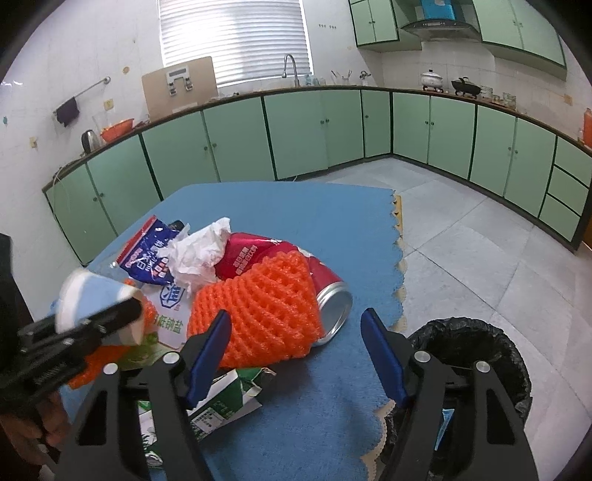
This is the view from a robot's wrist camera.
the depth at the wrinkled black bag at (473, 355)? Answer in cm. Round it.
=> Roughly 35 cm.
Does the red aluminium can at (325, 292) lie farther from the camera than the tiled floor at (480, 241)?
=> No.
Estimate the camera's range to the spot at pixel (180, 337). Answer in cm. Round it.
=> Roughly 18 cm.
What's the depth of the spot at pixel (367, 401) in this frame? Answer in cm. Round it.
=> Roughly 13 cm.
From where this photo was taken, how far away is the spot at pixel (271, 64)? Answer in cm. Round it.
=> Roughly 161 cm.
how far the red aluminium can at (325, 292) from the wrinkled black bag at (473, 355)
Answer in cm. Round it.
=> Roughly 46 cm.
